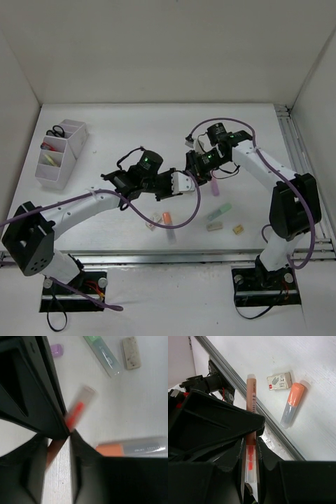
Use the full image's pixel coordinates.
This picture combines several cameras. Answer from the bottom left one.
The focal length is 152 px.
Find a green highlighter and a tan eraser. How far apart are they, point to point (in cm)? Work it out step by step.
Green highlighter: at (100, 347), depth ≈ 26.3 cm
Tan eraser: at (130, 353), depth ≈ 25.0 cm
Gap across the image ≈ 5.1 cm
Depth gap = 26.3 − 25.0 = 1.3 cm
Total distance = √(gap across the image² + depth gap²) = √(5.1² + 1.3²) = 5.3 cm
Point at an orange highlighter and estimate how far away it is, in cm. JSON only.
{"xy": [134, 448], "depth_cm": 24.0}
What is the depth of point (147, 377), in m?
0.25
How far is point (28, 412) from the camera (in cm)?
10.5
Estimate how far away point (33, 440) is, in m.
0.11
